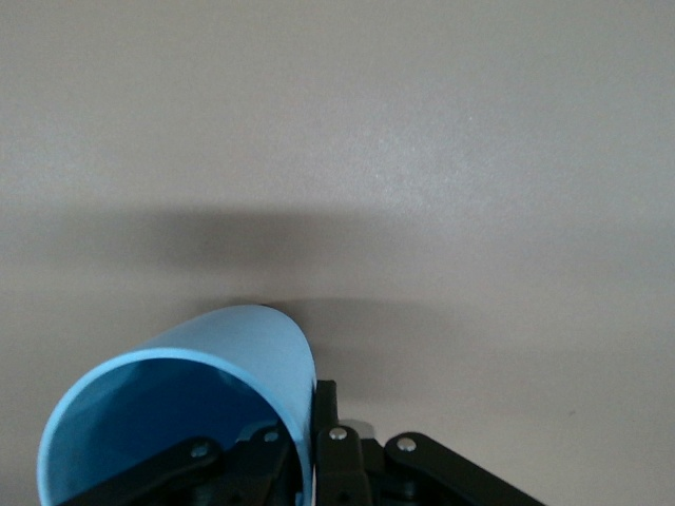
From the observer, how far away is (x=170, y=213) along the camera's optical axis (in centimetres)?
20.8

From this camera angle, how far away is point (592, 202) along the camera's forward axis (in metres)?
0.206

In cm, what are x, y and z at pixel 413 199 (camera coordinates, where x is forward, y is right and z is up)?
(20.7, 3.7, 2.8)

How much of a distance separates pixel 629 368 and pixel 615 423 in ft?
0.106

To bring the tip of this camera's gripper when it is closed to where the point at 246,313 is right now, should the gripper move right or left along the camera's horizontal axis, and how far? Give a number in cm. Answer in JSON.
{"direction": "left", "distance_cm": 3.1}

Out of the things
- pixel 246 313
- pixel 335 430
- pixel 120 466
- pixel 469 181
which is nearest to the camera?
pixel 335 430

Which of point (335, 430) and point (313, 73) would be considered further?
point (313, 73)

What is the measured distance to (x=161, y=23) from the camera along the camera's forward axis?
0.637 ft

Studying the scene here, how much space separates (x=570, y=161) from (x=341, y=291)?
0.133 metres

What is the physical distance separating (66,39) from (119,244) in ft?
0.332

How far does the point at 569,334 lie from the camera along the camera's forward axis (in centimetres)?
21.6

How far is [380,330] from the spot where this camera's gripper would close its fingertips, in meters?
0.064

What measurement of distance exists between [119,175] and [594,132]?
0.239 m

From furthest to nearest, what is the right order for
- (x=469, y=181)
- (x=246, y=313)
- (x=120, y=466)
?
(x=469, y=181) > (x=246, y=313) > (x=120, y=466)

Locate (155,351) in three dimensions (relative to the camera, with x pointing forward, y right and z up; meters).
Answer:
(0.116, -0.053, -0.028)

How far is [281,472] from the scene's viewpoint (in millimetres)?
102

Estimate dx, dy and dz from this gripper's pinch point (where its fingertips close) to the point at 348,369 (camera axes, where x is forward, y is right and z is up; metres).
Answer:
(0.055, 0.015, -0.002)

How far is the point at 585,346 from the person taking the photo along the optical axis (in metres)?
0.217

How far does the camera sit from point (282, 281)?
0.698 ft

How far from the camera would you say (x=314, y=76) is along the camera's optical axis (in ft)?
0.649

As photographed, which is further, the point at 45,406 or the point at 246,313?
the point at 45,406

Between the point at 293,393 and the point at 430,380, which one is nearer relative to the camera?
the point at 293,393

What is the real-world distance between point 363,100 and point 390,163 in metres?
0.033

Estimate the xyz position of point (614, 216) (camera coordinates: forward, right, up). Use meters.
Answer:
(0.207, 0.141, 0.020)

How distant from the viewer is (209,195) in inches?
8.12

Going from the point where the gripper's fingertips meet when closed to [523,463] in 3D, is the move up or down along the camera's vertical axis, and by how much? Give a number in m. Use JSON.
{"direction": "down", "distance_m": 0.057}

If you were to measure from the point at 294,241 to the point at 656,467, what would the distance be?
0.237m
